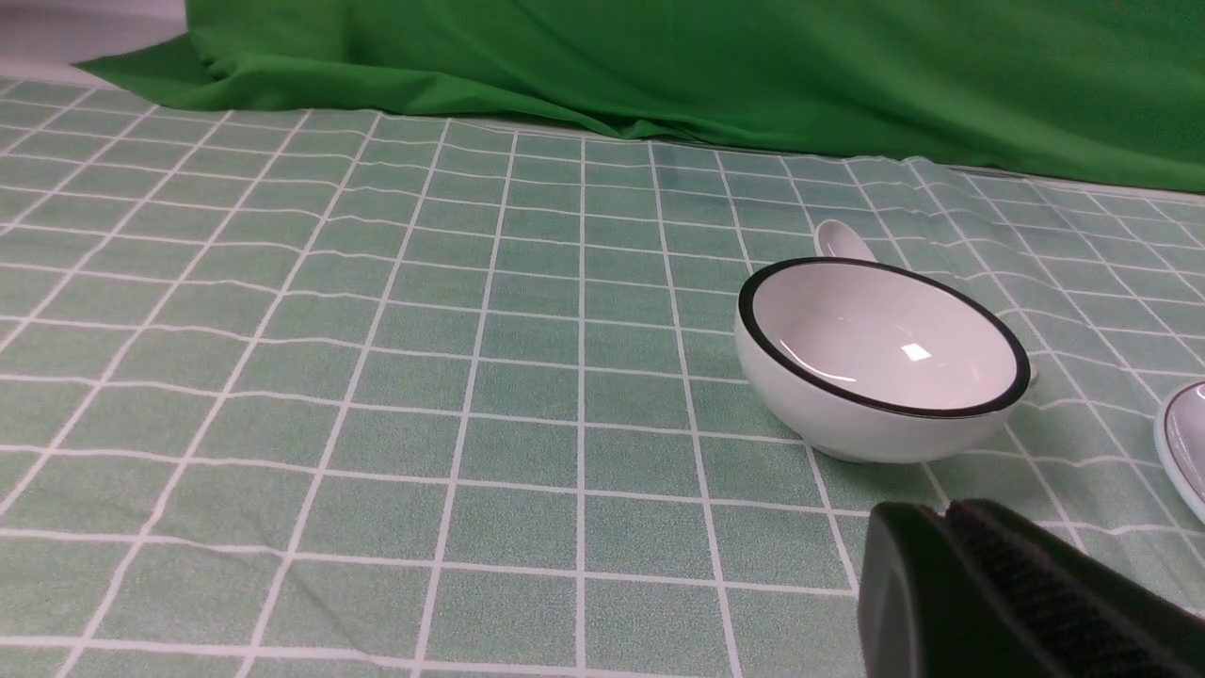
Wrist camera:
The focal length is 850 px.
**Estimate depth: the bowl at (885,365). I need it in cm.**
36.8 cm

**The bowl at (885,365): how wide? I need it in cm.**
11.2 cm

